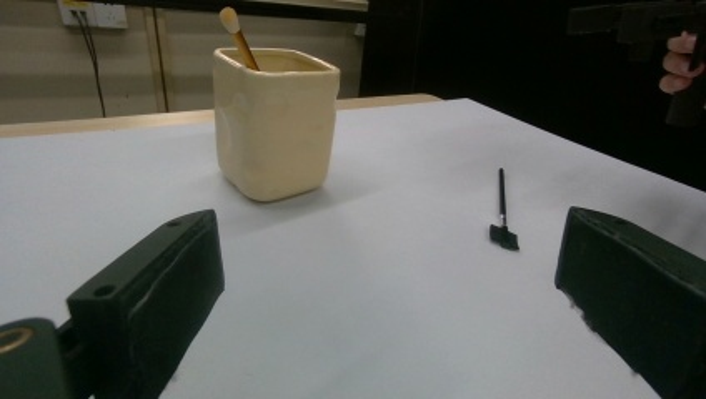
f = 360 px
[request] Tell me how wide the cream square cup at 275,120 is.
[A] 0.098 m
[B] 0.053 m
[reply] [A] 0.098 m
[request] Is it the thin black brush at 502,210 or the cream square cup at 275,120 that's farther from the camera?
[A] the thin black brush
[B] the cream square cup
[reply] [A] the thin black brush
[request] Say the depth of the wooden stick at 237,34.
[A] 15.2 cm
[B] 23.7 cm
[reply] [B] 23.7 cm
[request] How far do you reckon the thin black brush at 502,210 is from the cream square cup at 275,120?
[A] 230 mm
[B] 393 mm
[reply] [A] 230 mm
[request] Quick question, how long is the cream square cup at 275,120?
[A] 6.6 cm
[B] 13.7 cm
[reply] [B] 13.7 cm
